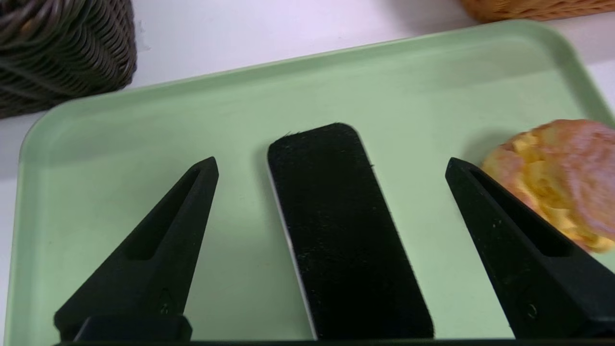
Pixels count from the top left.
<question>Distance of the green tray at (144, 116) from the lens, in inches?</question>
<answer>It's roughly 8.5 in from the lens.</answer>
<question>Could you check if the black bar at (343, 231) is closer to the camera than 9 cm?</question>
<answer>no</answer>
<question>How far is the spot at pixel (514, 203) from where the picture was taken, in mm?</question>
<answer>Roughly 91 mm from the viewpoint.</answer>
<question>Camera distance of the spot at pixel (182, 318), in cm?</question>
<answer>Roughly 6.1 cm from the viewpoint.</answer>
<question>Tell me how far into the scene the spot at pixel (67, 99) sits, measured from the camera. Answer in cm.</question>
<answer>It's about 21.1 cm away.</answer>
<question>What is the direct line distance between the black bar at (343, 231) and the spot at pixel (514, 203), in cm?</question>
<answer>Estimated: 8.3 cm.</answer>
